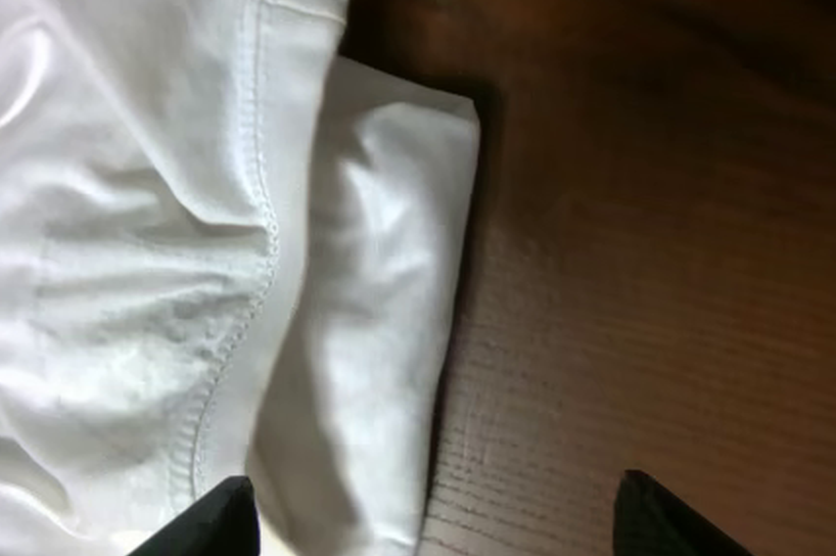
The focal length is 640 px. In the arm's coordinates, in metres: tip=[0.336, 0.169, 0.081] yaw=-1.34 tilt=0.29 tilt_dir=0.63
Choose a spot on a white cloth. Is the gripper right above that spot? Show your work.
White cloth: at (77, 171)
Going straight down, the gripper lands at: (469, 362)
Error right in the image ~ -0.110 m
Error up in the image ~ 0.055 m
Image right, in the arm's axes = (cos(yaw), sin(yaw)) = (cos(-1.34), sin(-1.34)) = (0.229, -0.973)
Image up, in the arm's axes = (-sin(yaw), cos(yaw)) = (0.973, 0.229)
Move = error right * image right + error up * image up = -0.110 * (0.229, -0.973) + 0.055 * (0.973, 0.229) = (0.028, 0.120) m
Goal = tip + move = (0.336, 0.169) + (0.028, 0.120) = (0.364, 0.289) m
Length of the move = sqrt(0.028**2 + 0.120**2) = 0.123 m
Lined up (within 0.02 m)? 0.123 >= 0.02, so no
